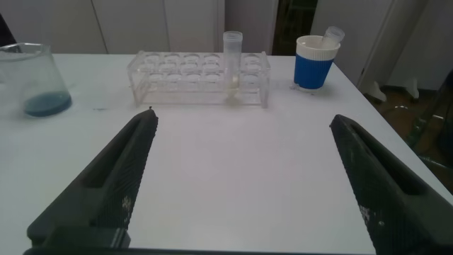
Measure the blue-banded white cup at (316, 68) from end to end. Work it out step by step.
Real size ≈ 10.2 cm
Edges: (315, 89), (318, 36)
Size in the image = √((318 − 315)² + (89 − 36)²) = 53 px
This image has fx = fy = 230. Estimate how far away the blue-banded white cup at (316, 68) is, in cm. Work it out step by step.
Distance from the camera = focal length × real size ÷ size in the image = 230 × 10.2 ÷ 53 = 44.3 cm
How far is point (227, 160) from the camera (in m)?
0.313
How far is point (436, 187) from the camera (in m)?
0.277
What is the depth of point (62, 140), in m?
0.343
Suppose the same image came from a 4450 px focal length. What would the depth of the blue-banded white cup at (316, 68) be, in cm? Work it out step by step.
Distance from the camera = focal length × real size ÷ size in the image = 4450 × 10.2 ÷ 53 = 856.4 cm
